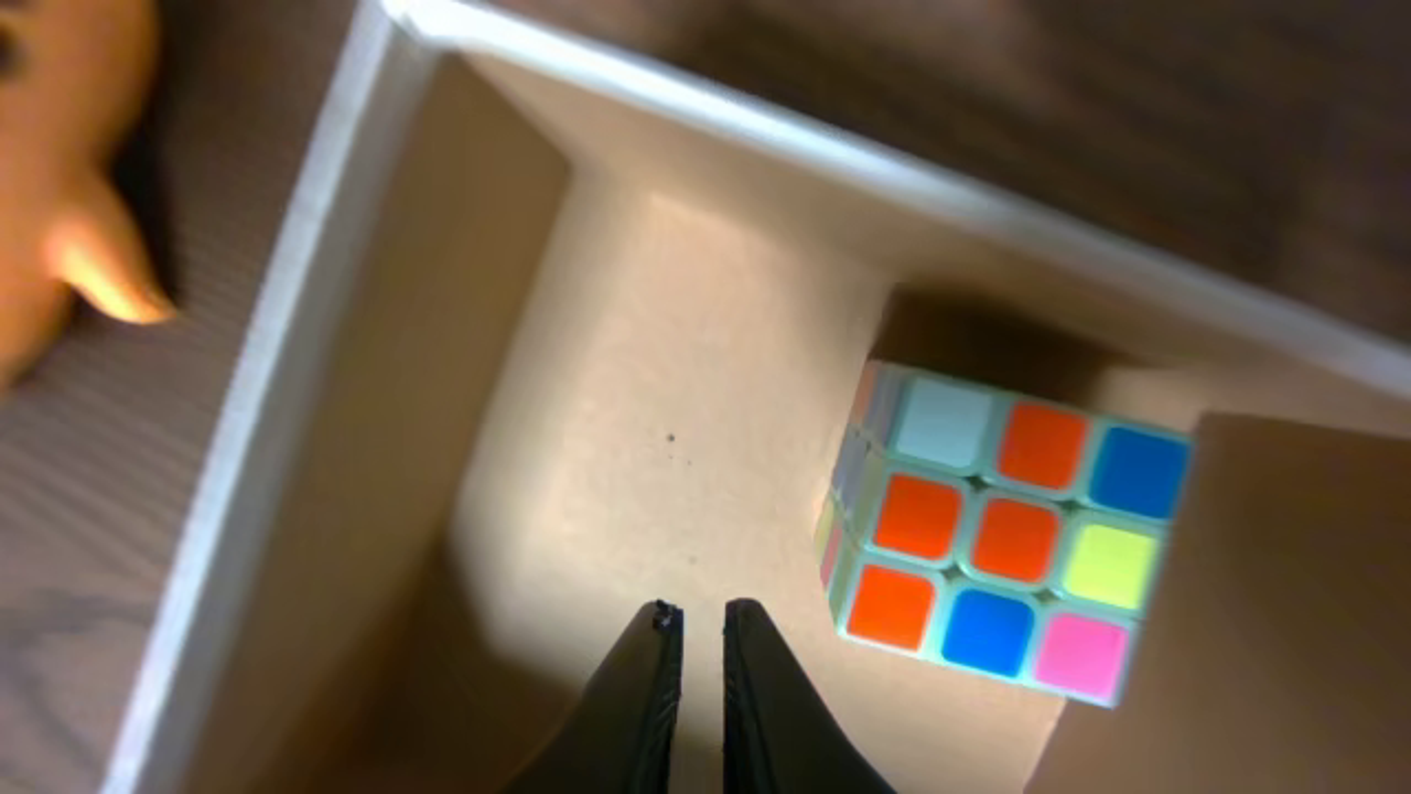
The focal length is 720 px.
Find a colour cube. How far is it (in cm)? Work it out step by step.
Location: (1006, 492)
Endpoints: (959, 666), (1028, 397)
Size in pixels = sqrt((1028 - 959)**2 + (666 - 397)**2) = 278 px
Real size ~ 5.4 cm
Depth = focal length * real size / size in pixels = 720 * 5.4 / 278 = 14.0 cm
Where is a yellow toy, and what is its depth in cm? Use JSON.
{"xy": [76, 43], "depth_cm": 16.1}
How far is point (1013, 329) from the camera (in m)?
0.189
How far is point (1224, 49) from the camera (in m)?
0.183
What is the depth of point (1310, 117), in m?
0.183
